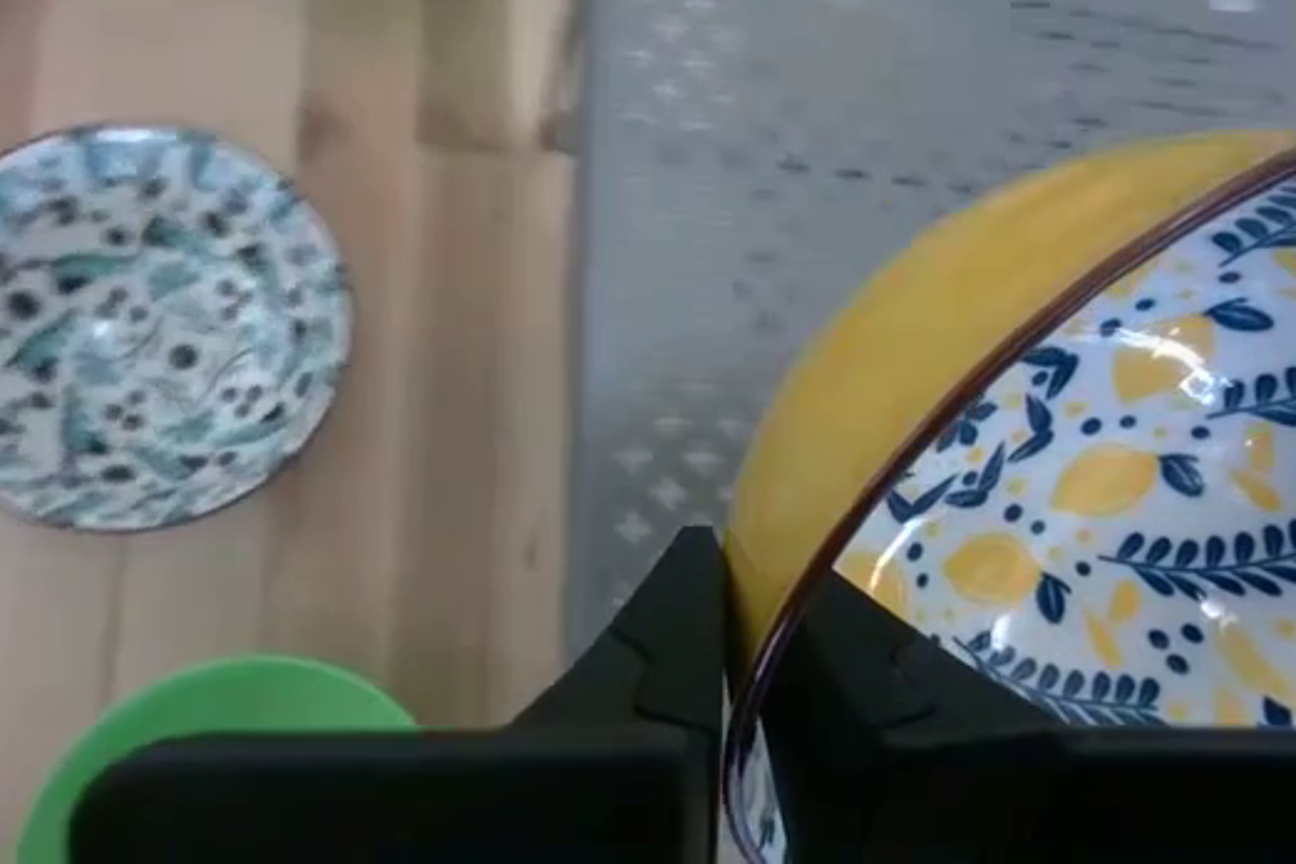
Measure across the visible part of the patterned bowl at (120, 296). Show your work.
Actual size ≈ 12.0 cm
Edges: (120, 127), (120, 530)
Size in the image = 530 - 127 = 403 px
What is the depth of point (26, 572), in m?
0.26
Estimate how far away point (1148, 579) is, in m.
0.14
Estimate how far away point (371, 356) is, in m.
0.30
